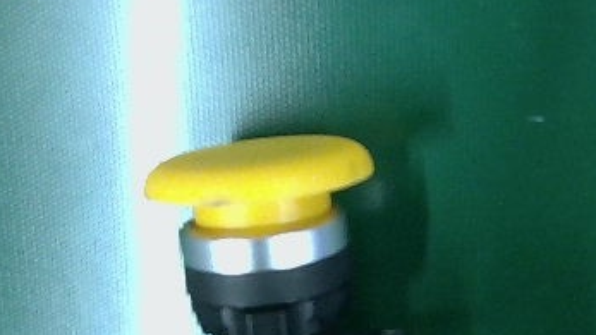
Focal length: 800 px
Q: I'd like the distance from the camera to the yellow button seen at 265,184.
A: About 131 mm
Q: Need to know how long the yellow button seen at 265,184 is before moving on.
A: About 38 mm
